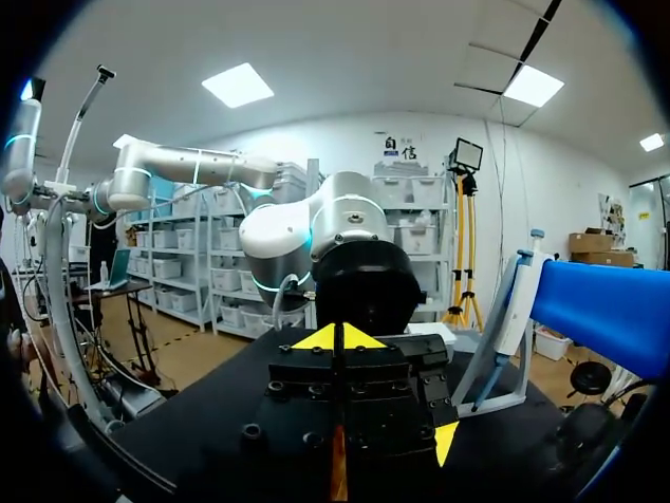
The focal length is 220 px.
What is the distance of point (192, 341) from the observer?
6.173ft

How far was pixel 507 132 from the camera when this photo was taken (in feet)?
6.272

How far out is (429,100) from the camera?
189.0 cm

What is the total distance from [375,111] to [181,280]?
326.4 cm

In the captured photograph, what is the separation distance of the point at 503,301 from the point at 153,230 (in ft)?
12.767

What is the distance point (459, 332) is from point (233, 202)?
218.7 centimetres

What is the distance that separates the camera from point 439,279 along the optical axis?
2.034 metres

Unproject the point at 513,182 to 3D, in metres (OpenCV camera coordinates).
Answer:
(2.128, -0.814, 1.941)

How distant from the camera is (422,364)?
138 mm

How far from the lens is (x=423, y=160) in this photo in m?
2.172

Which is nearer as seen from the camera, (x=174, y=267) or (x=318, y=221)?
(x=318, y=221)

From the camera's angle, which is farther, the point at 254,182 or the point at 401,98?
the point at 401,98

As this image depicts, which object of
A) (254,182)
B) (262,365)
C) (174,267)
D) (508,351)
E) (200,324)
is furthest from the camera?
(174,267)

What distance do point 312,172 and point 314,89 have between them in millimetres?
986

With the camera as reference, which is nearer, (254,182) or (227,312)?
(254,182)

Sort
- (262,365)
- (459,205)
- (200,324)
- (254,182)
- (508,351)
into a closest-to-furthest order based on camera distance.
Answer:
(508,351) → (262,365) → (254,182) → (459,205) → (200,324)

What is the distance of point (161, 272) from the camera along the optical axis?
2.333m

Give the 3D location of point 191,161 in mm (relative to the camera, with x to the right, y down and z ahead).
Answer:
(-387, -239, 473)

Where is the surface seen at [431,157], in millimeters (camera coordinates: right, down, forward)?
(1069, -1033, 2152)

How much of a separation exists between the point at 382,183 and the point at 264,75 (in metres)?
1.557

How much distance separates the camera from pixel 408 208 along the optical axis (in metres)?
1.692

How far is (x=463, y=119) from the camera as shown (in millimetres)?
2040

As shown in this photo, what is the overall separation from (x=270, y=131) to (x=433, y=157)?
206.6 cm
